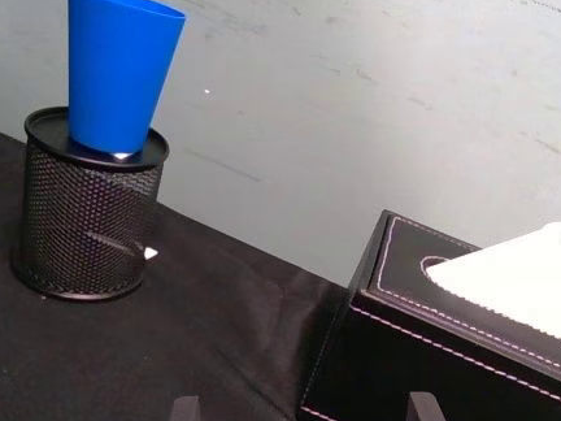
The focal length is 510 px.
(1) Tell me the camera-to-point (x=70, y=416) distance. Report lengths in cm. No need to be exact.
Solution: 24 centimetres
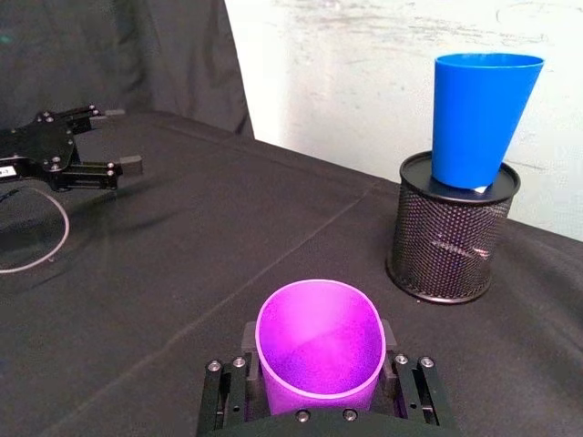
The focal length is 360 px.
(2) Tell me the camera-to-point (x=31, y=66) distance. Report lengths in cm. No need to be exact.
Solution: 65 centimetres
